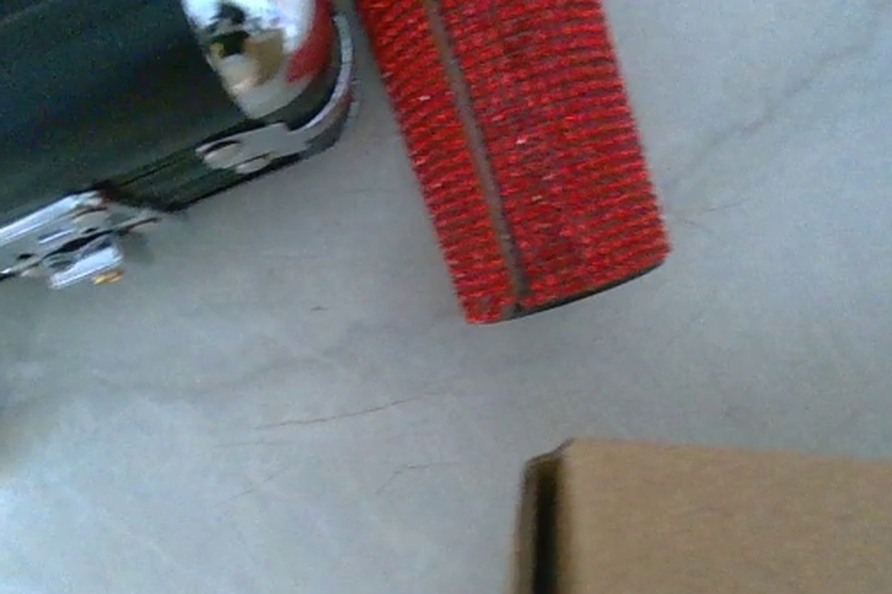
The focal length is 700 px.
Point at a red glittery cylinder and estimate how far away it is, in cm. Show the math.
Pixel: (493, 54)
Endpoints: (409, 148), (621, 83)
Apparent span = sqrt((621 - 409)^2 + (148 - 83)^2) = 222 px
Real span ≈ 3.6 cm
Distance from the camera = focal length * real span / apparent span = 700 * 3.6 / 222 = 11.4 cm
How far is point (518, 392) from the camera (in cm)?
15.1
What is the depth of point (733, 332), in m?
0.148
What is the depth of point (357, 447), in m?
0.154
